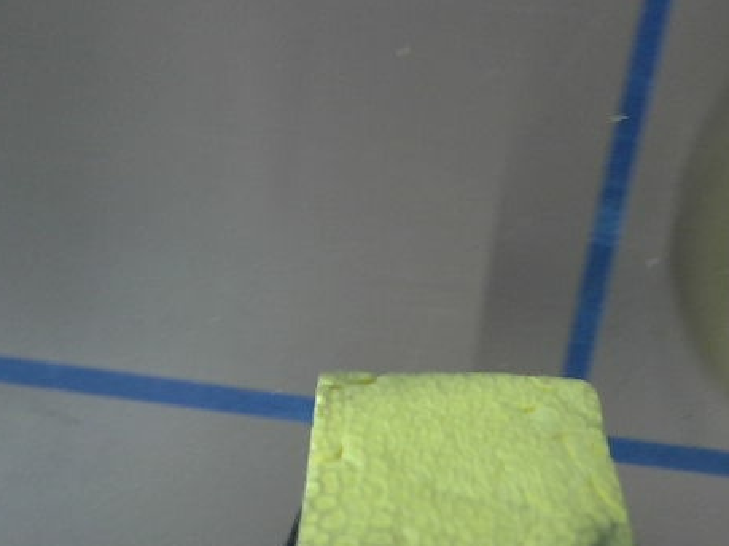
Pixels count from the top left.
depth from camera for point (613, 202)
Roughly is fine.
about 26 centimetres
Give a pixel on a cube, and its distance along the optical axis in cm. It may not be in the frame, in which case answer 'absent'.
(463, 494), 13 centimetres
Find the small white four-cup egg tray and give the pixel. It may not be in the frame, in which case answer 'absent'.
absent
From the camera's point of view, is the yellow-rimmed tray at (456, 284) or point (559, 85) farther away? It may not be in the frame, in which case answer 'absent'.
absent
